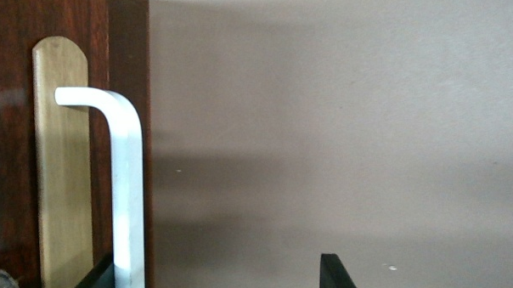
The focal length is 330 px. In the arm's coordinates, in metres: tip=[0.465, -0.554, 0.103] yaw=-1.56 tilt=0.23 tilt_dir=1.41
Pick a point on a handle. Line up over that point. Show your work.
Handle: at (117, 109)
Going straight down, the gripper lands at: (262, 214)
Offset right in the picture ≈ -0.027 m
Offset up in the picture ≈ 0.078 m
Picture right, in the arm's axes = (cos(yaw), sin(yaw)) = (cos(-1.56), sin(-1.56)) = (0.011, -1.000)
Picture up, in the arm's axes = (-sin(yaw), cos(yaw)) = (1.000, 0.011)
Move = offset right × picture right + offset up × picture up = -0.027 × (0.011, -1.000) + 0.078 × (1.000, 0.011) = (0.078, 0.028) m
New position = tip + move = (0.465, -0.554) + (0.078, 0.028) = (0.543, -0.526) m
Length of the move = √(0.078² + 0.028²) = 0.083 m
Lined up before the move (within 0.02 m)? 0.083 ≥ 0.02, so no
